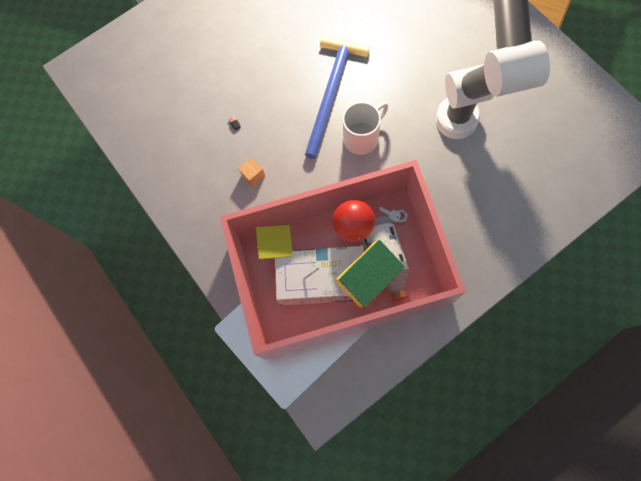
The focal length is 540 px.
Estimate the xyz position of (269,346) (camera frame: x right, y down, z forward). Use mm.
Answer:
(-87, 181, 919)

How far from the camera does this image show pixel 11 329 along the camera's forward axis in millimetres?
1046

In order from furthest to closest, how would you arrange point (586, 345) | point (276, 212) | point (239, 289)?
point (586, 345)
point (276, 212)
point (239, 289)

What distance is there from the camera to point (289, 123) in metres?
1.173

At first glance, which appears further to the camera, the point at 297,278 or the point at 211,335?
the point at 211,335

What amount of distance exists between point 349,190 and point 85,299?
3.161ft

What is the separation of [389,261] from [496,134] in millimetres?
403

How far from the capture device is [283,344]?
0.919m

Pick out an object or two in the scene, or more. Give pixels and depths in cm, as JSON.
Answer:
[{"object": "hammer", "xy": [332, 86], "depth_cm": 116.4}, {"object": "box", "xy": [319, 280], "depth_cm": 99.9}, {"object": "tile", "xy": [274, 242], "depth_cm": 101.5}, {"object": "block", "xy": [251, 171], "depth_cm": 110.6}]

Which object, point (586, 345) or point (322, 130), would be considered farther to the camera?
point (586, 345)

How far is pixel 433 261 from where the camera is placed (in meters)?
1.063

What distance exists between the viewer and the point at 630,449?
1.001 metres

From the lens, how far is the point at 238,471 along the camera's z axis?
176.9cm

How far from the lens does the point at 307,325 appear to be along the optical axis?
3.422ft

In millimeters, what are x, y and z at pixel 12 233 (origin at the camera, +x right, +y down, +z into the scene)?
(-802, -18, 1402)

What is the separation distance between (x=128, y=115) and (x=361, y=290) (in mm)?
671

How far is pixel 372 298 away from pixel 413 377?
0.975 meters

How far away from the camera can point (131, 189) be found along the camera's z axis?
114.9 centimetres
